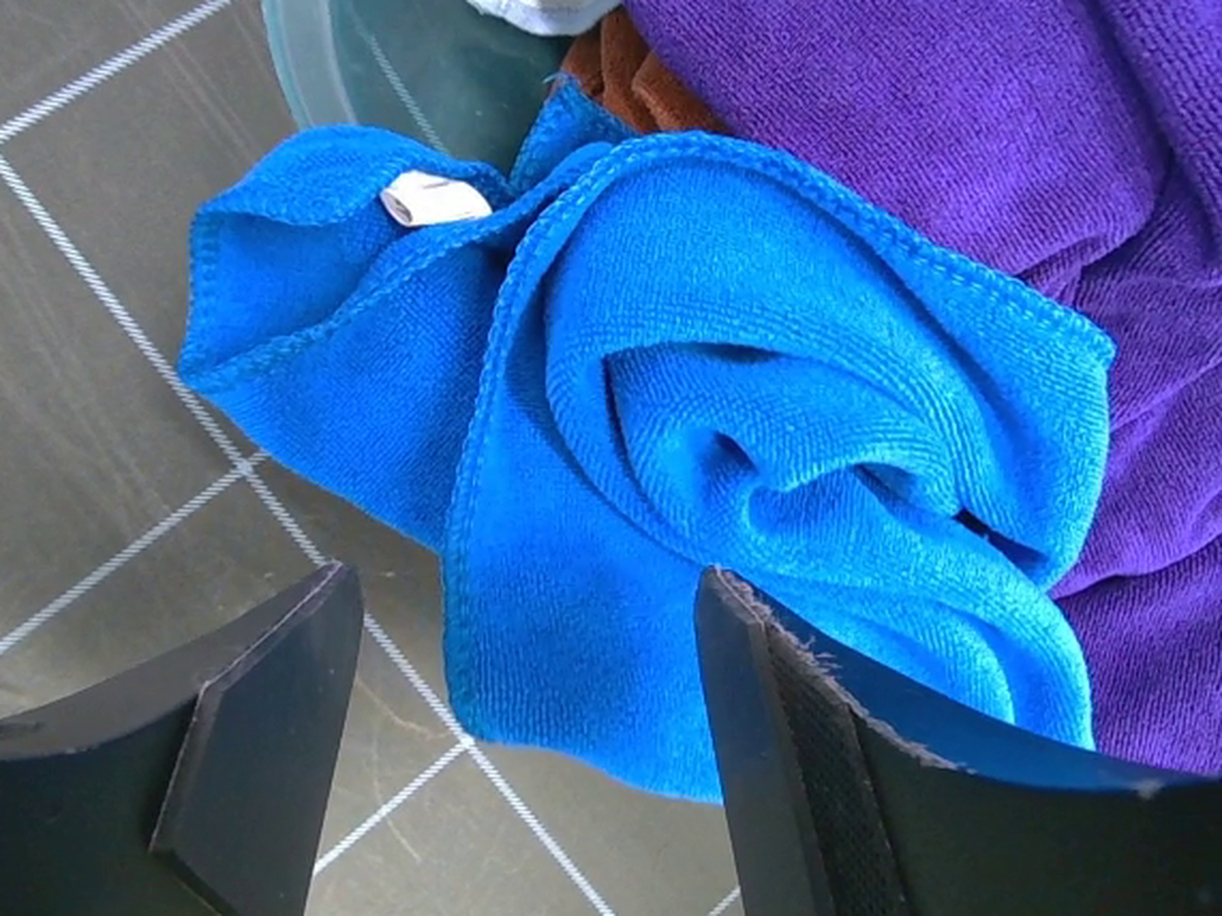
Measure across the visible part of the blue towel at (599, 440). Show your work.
Actual span ≈ 18.9 cm
Edge pixels: (233, 421), (1103, 468)
Span in pixels = √((1103 − 233)² + (468 − 421)²) = 871 px
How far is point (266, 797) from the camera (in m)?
0.101
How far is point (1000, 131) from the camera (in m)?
0.172
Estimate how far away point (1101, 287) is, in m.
0.205
